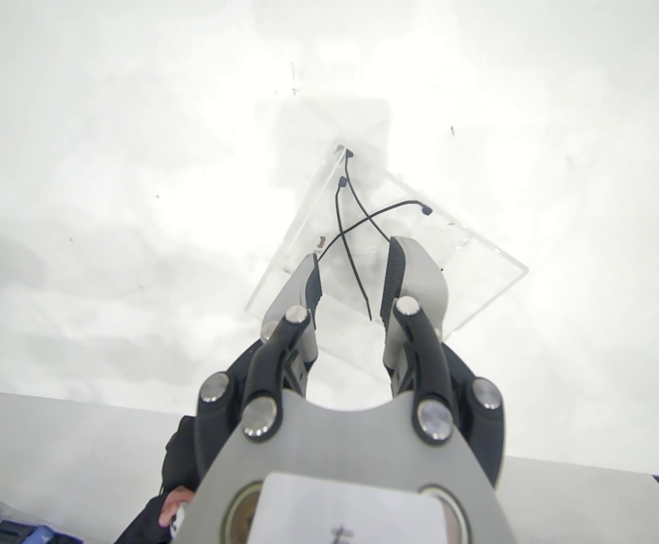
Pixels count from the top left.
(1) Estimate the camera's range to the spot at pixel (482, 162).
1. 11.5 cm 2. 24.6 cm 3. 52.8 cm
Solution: 1
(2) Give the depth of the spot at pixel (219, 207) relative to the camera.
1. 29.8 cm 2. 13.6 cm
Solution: 2
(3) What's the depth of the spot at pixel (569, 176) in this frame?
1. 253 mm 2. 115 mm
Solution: 2
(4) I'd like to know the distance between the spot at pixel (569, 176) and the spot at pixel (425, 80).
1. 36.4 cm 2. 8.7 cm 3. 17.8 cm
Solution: 2
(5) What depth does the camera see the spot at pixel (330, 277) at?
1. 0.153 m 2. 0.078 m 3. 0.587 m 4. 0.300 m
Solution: 1
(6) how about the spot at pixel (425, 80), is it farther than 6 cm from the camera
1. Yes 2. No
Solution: 1
